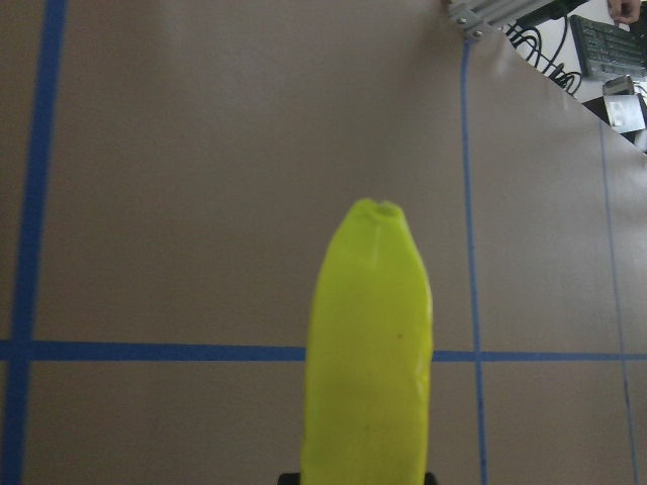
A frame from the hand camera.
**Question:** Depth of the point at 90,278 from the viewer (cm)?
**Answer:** 25.9

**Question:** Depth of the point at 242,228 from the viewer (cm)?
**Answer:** 32.4

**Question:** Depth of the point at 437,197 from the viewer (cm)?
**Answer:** 47.1

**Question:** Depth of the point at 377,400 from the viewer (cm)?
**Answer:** 12.2

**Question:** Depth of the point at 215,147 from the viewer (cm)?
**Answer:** 31.9

